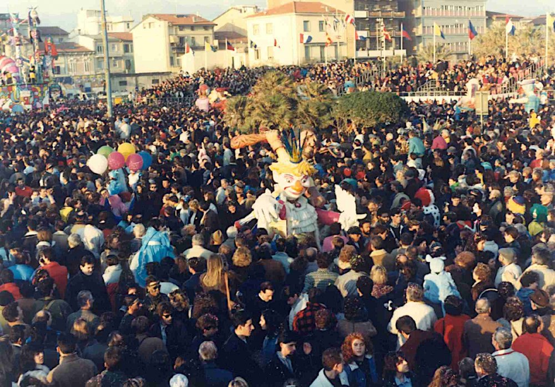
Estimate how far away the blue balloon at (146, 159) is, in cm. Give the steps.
Opposite edges: (142, 150), (146, 169)
Actual span ≈ 35.9 cm
Span in pixels = √((146 - 142)² + (169 - 150)²) = 19 px
Focal length ≈ 760 px
Depth = focal length · actual span / span in pixels = 760 · 35.9 / 19 = 1436.0 cm
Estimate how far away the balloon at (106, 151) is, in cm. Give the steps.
Opposite edges: (96, 153), (114, 150)
Actual span ≈ 35.4 cm
Span in pixels = √((114 - 96)² + (153 - 150)²) = 18 px
Depth = focal length · actual span / span in pixels = 760 · 35.4 / 18 = 1494.7 cm
